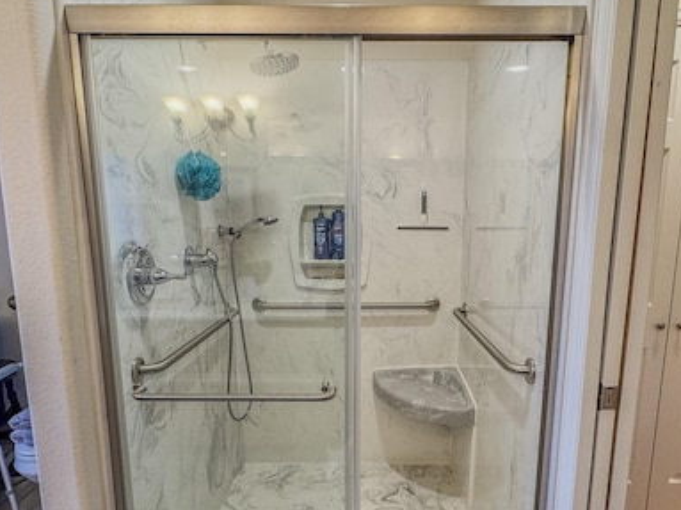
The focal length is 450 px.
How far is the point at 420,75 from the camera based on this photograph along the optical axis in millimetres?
2309

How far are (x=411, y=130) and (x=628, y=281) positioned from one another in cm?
150

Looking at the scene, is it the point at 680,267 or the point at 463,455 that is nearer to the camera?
the point at 680,267

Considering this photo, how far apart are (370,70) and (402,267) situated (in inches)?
39.2

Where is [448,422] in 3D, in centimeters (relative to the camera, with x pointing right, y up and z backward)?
(51, -79, -198)

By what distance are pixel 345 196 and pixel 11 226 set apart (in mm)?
846

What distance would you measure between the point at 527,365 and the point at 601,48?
2.82 feet

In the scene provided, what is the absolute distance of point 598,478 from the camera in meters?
1.05

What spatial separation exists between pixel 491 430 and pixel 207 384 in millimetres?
1172

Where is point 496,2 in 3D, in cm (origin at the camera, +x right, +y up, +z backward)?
(64, 100, -189)

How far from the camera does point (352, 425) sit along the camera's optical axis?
4.54 ft

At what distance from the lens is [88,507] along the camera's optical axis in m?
1.15

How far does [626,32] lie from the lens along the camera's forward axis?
1.00 m

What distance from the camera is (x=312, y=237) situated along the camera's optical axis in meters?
1.84

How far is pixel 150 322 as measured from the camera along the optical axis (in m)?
1.52

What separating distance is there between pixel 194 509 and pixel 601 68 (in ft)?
6.53

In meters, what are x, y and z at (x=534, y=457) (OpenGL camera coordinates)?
(0.59, -0.62, -1.26)

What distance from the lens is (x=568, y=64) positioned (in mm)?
1145

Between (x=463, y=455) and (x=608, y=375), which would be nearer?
(x=608, y=375)

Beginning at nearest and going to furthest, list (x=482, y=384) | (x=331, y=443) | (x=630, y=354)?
1. (x=630, y=354)
2. (x=331, y=443)
3. (x=482, y=384)

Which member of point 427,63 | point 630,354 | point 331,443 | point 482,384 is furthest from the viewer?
point 427,63

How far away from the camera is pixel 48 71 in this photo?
1105 mm

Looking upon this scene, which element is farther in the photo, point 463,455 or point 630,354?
point 463,455
